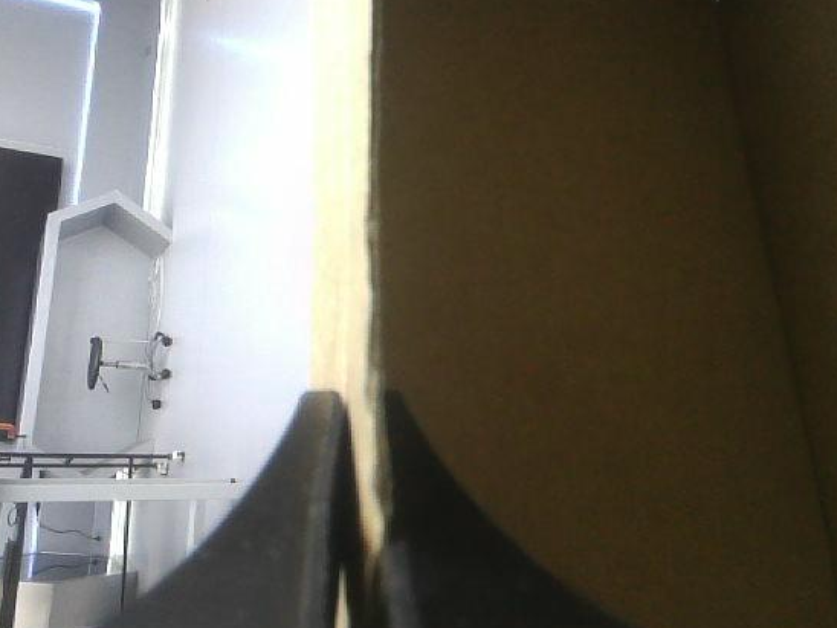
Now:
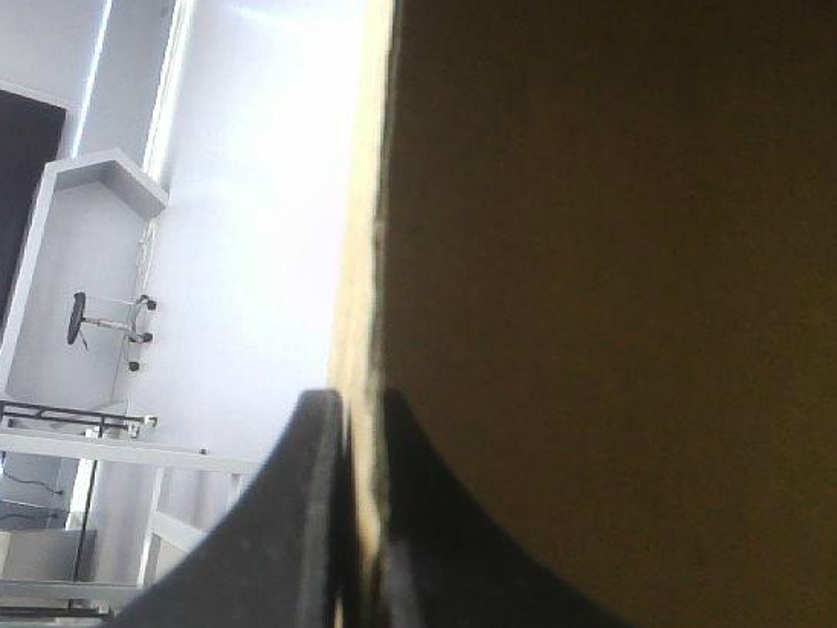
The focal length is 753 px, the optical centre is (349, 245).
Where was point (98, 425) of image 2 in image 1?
[127, 466]
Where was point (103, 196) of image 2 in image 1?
[108, 239]
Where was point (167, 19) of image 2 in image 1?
[151, 58]
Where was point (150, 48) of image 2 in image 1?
[138, 88]
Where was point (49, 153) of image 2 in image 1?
[51, 203]
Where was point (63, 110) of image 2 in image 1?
[60, 160]
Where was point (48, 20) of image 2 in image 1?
[35, 73]
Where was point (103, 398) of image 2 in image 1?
[129, 439]
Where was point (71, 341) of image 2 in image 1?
[91, 386]
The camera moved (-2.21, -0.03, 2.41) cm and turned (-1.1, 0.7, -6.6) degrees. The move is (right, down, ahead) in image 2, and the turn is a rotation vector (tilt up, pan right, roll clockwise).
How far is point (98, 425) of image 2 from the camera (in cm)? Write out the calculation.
Match in image 1: (127, 466)
Lens distortion: small
With the camera's turn undone = (127, 466) rotated by (1.1, -0.7, 6.6) degrees = (95, 424)
Parallax in x = 95 − 98 = -3 px, too small to triangulate
Depth by eye ≈ 457.9 cm
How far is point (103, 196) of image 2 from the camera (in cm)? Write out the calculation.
Match in image 1: (108, 239)
Lens distortion: small
With the camera's turn undone = (108, 239) rotated by (1.1, -0.7, 6.6) degrees = (101, 196)
Parallax in x = 101 − 103 = -2 px, too small to triangulate
Depth by eye ≈ 479.6 cm
